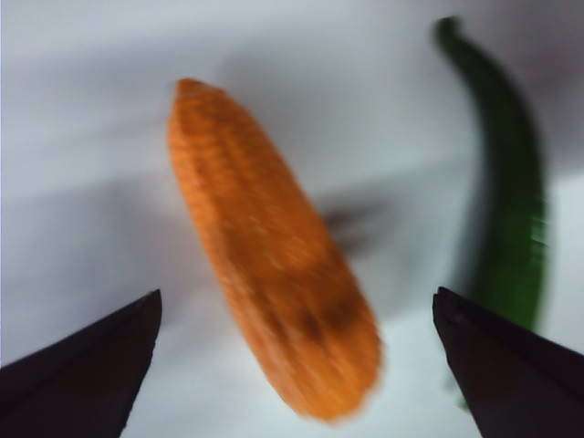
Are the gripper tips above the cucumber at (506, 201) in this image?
No.
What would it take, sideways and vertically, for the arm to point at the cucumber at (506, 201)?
Right: 95 millimeters; up: 13 millimeters.
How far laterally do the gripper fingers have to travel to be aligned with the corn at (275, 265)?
Left: 7 millimeters.
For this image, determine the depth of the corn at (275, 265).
130 millimeters.
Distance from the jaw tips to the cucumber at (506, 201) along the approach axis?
66 millimeters.
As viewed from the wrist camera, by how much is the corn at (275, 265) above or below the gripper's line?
Up: 12 millimeters.
